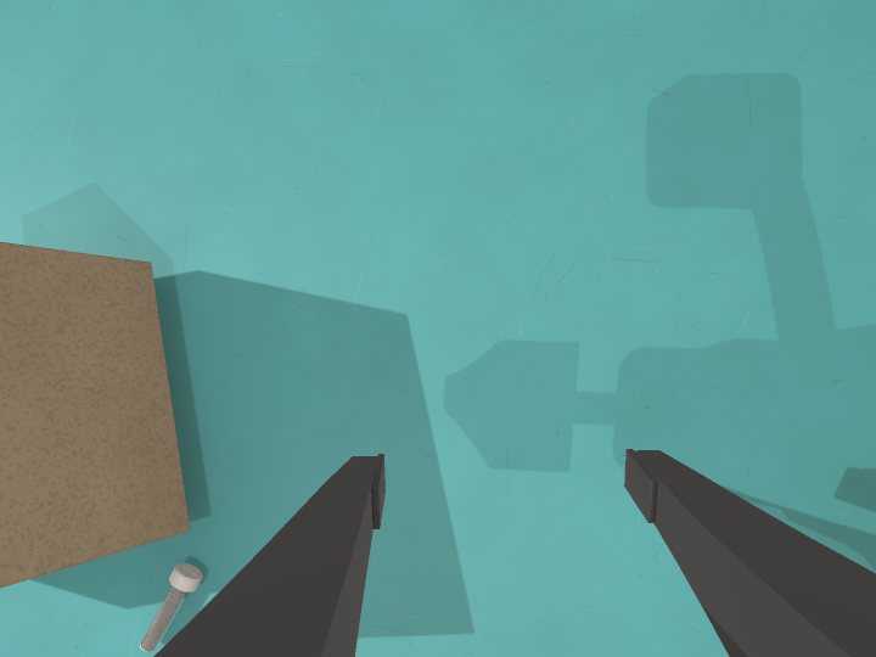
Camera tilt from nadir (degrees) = 13
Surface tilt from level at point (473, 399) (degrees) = 0
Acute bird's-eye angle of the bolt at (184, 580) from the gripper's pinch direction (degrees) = 59
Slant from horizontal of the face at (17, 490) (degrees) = 70
